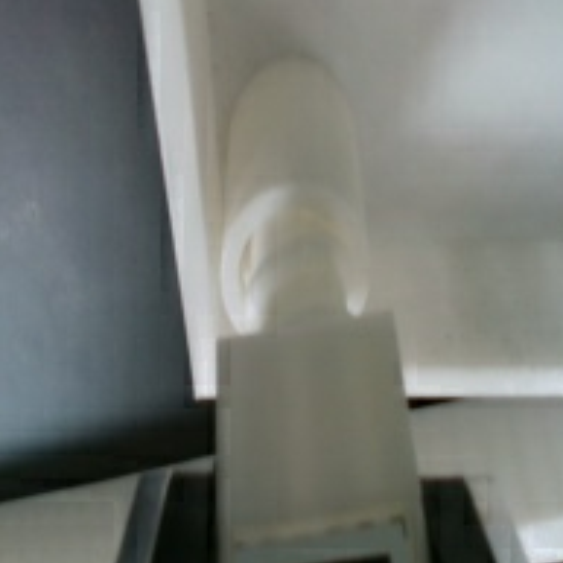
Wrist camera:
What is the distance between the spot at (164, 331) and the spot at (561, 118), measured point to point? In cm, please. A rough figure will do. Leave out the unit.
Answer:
12
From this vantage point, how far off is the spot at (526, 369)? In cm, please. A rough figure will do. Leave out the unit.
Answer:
12
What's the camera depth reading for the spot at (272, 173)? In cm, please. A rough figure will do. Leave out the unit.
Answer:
8
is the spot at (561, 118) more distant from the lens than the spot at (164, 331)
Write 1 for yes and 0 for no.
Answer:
0
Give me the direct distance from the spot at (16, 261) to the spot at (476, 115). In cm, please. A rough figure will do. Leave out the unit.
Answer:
14
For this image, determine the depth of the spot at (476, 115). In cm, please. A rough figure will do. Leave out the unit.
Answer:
12
